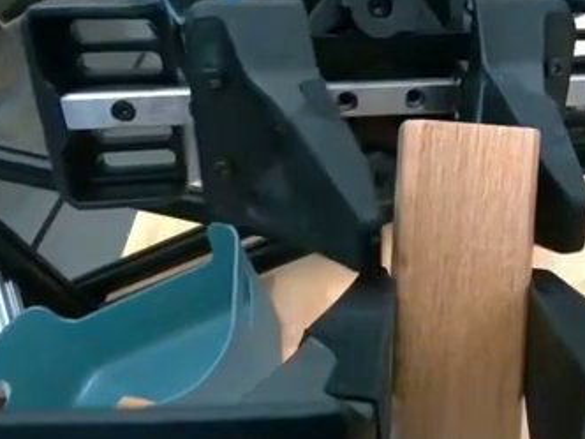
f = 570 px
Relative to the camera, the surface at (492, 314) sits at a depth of 91 mm.
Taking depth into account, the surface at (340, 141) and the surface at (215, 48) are 45 mm apart.
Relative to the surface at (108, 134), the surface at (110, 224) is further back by 2457 mm.
